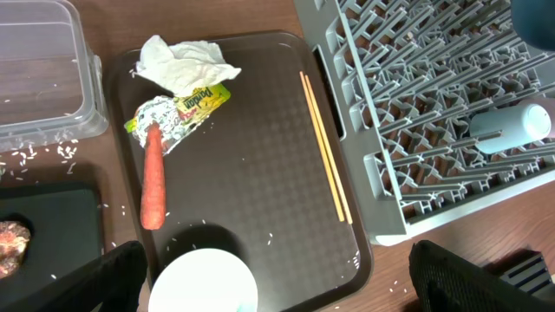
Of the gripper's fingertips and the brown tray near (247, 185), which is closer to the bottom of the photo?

The gripper's fingertips are nearer the bottom of the photo than the brown tray near (247, 185).

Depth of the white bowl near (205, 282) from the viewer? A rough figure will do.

I'd estimate 35cm.

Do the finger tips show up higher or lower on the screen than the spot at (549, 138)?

In the image, the finger tips appear lower than the spot at (549, 138).

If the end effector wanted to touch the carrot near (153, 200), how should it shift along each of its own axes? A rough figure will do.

Move the gripper 15cm left, 12cm down and 21cm forward.

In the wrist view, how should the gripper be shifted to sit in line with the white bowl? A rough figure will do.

You'd go 9cm left and 22cm down.

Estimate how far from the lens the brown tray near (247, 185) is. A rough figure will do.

40cm from the camera.

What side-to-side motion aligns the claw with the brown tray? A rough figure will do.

It's 4cm left.

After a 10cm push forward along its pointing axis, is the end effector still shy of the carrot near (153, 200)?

yes

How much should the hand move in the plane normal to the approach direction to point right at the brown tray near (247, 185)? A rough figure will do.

Move 4cm left and 14cm down.

